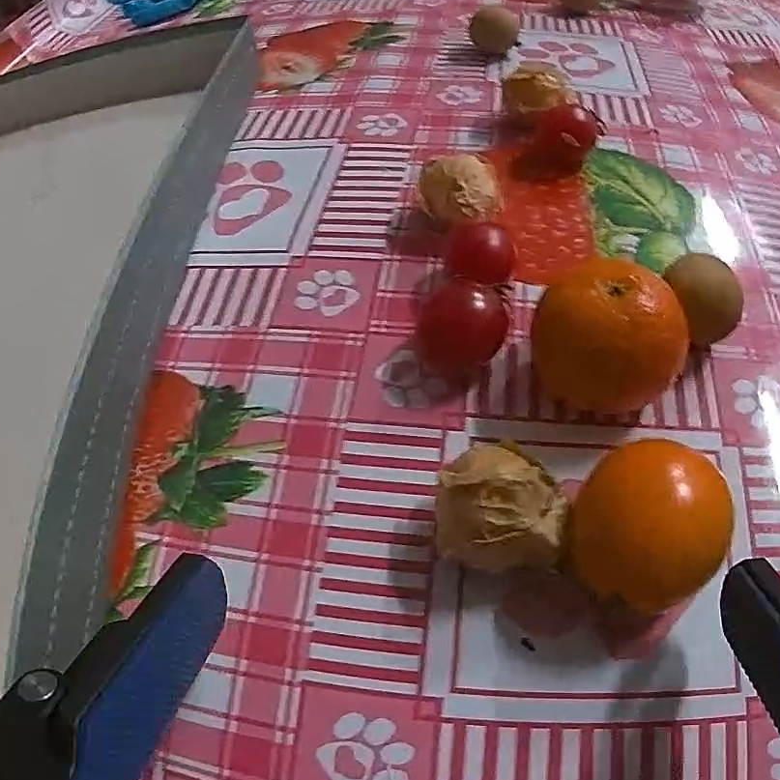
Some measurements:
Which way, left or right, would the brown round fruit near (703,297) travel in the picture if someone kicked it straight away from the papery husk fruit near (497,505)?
right

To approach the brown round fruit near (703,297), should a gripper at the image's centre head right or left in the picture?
right

